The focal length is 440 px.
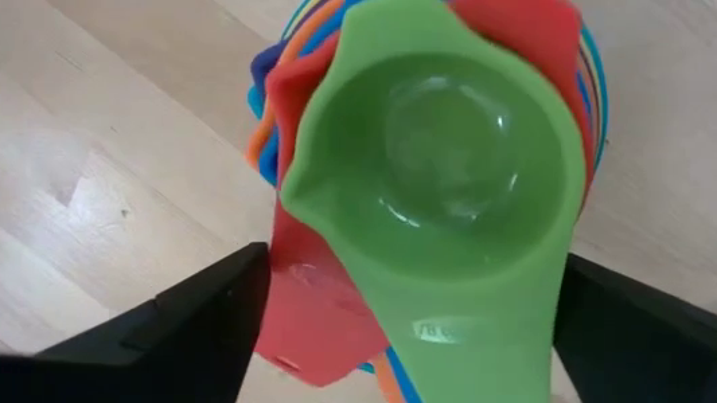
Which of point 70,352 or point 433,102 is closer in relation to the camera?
point 70,352

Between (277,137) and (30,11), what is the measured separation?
17.2cm

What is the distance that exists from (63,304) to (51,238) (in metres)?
0.042

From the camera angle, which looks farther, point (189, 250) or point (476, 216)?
point (189, 250)

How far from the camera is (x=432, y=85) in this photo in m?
0.079

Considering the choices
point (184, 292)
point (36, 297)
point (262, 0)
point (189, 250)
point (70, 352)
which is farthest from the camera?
point (36, 297)

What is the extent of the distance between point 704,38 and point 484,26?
0.106 m

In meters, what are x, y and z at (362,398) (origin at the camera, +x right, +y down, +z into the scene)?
(0.002, 0.097, 0.219)

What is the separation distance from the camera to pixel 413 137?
86 mm

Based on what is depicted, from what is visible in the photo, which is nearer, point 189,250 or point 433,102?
point 433,102

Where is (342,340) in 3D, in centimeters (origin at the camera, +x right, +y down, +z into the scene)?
(-0.4, 3.5, 11.2)

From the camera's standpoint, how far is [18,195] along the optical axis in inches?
9.09

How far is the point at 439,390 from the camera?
0.096 metres

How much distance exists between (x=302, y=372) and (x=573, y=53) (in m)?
0.103

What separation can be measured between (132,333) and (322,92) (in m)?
0.047

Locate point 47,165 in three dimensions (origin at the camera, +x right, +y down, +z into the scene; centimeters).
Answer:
(-15.4, -1.8, 21.6)

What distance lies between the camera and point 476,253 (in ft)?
0.279

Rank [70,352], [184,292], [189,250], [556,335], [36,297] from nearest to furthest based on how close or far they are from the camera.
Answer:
[70,352] → [184,292] → [556,335] → [189,250] → [36,297]

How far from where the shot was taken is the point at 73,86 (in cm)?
19.2

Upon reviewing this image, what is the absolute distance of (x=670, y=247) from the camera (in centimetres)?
15.5

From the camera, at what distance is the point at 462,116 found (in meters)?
0.081

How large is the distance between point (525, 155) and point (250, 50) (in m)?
0.122

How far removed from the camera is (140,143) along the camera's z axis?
0.635 feet
